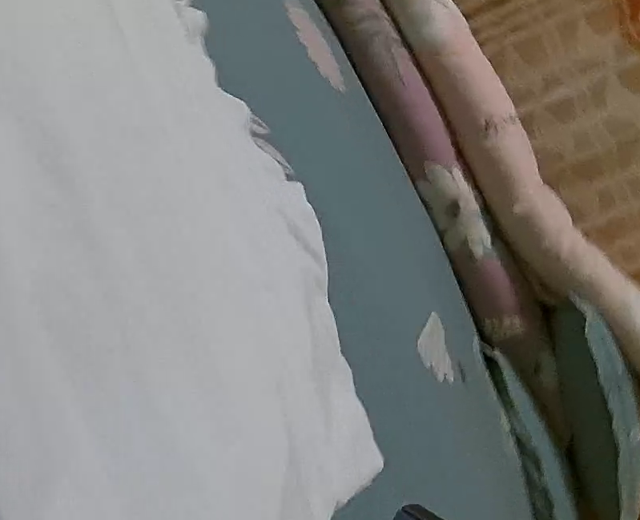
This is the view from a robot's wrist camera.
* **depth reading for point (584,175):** 230.6 centimeters
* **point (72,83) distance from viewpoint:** 22.1 centimeters
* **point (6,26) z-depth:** 19.8 centimeters
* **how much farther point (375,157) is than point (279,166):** 33.2 centimeters
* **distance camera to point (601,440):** 88.7 centimeters
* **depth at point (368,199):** 60.0 centimeters
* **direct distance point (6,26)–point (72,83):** 3.7 centimeters
